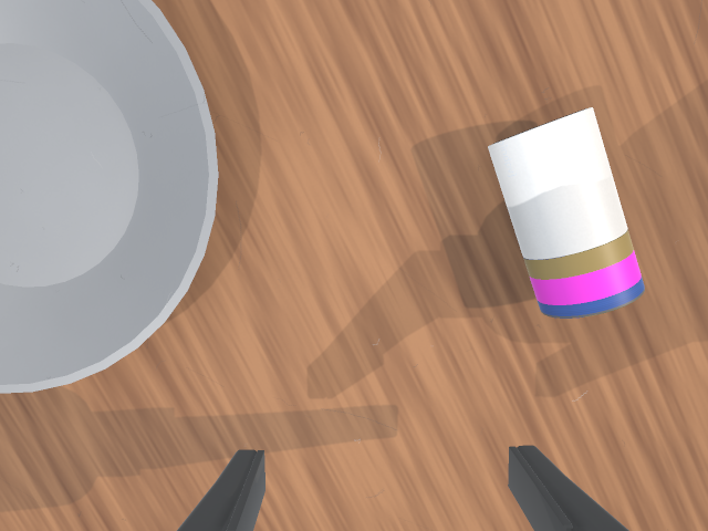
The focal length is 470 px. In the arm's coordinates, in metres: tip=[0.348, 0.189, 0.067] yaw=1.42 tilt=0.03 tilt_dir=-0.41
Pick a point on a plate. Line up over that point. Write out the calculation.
Plate: at (95, 184)
Going straight down, the gripper lands at: (379, 411)
Offset right in the image ≈ -0.100 m
Offset up in the image ≈ 0.089 m
Image right, in the arm's axes = (cos(yaw), sin(yaw)) = (cos(1.42), sin(1.42)) = (0.150, 0.989)
Image up, in the arm's axes = (-sin(yaw), cos(yaw)) = (-0.989, 0.150)
Move = offset right * image right + offset up * image up = -0.100 * (0.150, 0.989) + 0.089 * (-0.989, 0.150) = (-0.103, -0.086) m
Target = tip + move = (0.348, 0.189) + (-0.103, -0.086) = (0.245, 0.103) m
Length of the move = sqrt((-0.103)^2 + (-0.086)^2) = 0.134 m
Lined up to begin with (within 0.02 m)? 0.134 >= 0.02, so no
